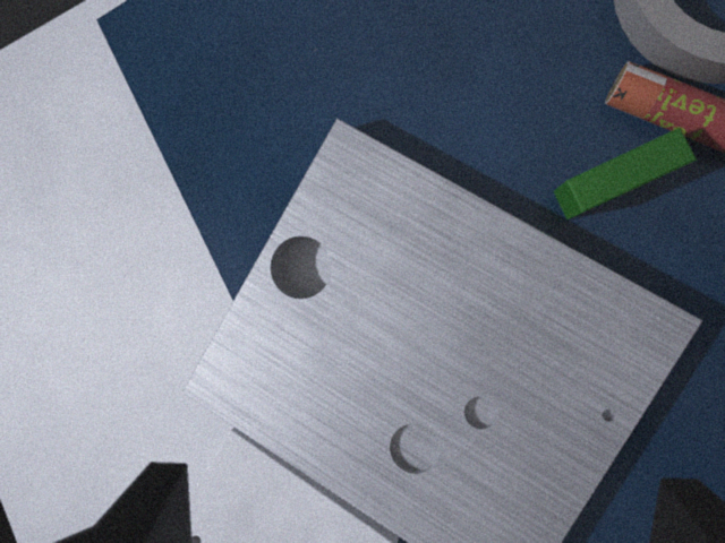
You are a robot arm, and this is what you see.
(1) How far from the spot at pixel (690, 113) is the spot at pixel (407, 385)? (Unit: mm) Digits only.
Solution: 181
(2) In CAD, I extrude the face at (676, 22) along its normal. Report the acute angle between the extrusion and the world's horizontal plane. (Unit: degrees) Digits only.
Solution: 90
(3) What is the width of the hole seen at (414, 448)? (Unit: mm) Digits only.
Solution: 24
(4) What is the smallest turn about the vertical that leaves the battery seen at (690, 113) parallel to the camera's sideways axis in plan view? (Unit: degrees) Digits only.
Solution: 26
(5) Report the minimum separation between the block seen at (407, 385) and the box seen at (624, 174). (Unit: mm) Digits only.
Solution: 14
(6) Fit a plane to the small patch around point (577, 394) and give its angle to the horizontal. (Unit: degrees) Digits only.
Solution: 0
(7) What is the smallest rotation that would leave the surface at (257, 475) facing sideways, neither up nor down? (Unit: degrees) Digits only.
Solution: 90
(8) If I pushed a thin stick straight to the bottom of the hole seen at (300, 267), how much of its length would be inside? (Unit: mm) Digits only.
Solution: 20
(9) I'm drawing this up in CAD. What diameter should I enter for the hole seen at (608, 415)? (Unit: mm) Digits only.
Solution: 6
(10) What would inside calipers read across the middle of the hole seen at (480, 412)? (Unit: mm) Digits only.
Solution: 16
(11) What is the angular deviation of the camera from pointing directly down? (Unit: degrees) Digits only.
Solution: 9
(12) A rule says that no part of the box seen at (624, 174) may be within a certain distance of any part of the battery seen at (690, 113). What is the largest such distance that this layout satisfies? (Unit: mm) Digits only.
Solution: 6
